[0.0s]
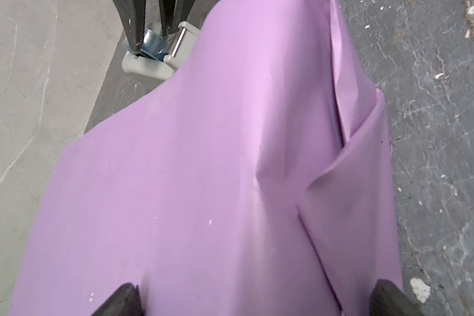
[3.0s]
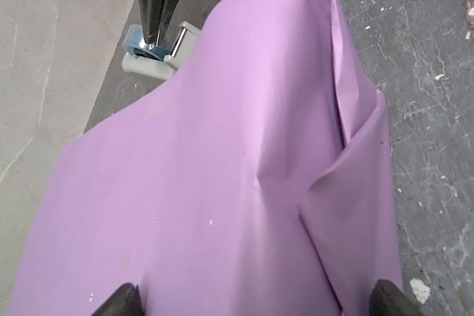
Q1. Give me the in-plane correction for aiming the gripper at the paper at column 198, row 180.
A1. 0.7 in left and 1.3 in up

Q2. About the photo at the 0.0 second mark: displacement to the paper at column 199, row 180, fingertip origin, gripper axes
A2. 0.6 in left, 1.3 in up and 0.6 in forward

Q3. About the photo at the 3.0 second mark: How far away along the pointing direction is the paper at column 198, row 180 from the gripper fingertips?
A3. approx. 0.6 in

